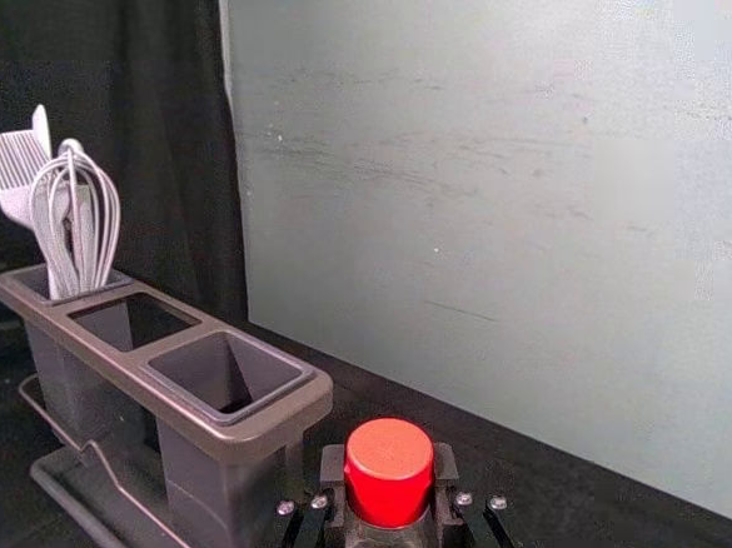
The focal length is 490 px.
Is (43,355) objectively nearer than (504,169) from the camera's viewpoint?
Yes

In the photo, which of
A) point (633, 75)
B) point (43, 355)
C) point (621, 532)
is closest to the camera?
point (43, 355)

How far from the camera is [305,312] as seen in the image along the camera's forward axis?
99.8 cm

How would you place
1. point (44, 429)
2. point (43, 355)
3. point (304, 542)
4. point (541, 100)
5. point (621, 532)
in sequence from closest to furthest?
point (304, 542) → point (43, 355) → point (621, 532) → point (44, 429) → point (541, 100)

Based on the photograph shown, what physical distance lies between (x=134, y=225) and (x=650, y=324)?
0.848 m

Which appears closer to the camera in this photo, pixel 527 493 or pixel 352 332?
pixel 527 493

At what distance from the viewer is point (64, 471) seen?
34.9cm

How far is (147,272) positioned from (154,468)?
0.662 meters

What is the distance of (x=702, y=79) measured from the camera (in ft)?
1.767

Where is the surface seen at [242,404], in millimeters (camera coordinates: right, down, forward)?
(-65, 69, 256)

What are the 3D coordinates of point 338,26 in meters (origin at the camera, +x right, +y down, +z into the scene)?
(-0.042, -0.376, 0.750)

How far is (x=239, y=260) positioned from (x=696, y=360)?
805 millimetres

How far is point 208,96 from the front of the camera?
886 mm

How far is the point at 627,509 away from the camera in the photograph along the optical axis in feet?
1.215

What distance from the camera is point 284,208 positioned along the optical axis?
36.83 inches

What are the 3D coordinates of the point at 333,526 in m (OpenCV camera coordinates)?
(-0.008, 0.065, 0.126)

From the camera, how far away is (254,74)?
869mm

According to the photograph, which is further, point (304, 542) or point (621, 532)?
point (621, 532)

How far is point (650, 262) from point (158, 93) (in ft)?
2.635

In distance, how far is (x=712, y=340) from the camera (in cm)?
61.3

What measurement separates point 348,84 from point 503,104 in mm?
250

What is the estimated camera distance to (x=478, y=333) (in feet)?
2.600

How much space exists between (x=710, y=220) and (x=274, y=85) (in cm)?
67.6
